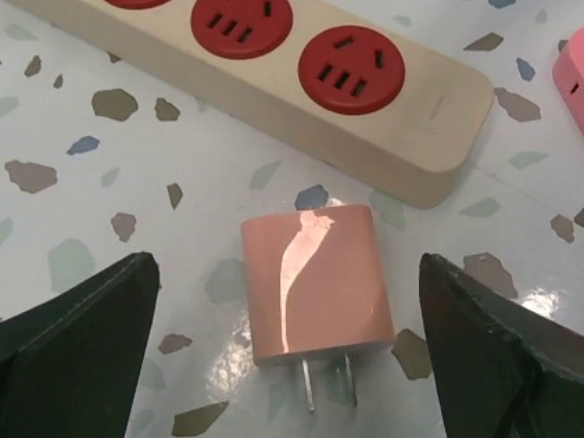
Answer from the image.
[request] Camera's view: is leftward or rightward the way to push the beige power strip so it ends up touching the pink square adapter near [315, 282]?
[reply] Leftward.
[request] If the image were rotated 90 degrees counterclockwise, would the beige power strip be below or above the pink square adapter?
[reply] Above.
